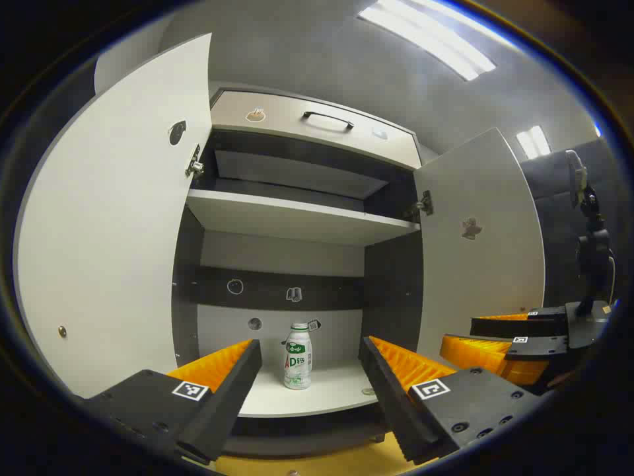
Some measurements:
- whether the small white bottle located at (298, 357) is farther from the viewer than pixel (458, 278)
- Yes.
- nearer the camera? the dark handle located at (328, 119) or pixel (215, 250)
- The dark handle located at (328, 119).
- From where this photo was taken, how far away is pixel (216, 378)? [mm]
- 81 millimetres.
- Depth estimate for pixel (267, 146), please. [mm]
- 409 millimetres.
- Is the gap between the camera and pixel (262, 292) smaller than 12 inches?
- No.
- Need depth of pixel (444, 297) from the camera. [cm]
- 33.6 centimetres.
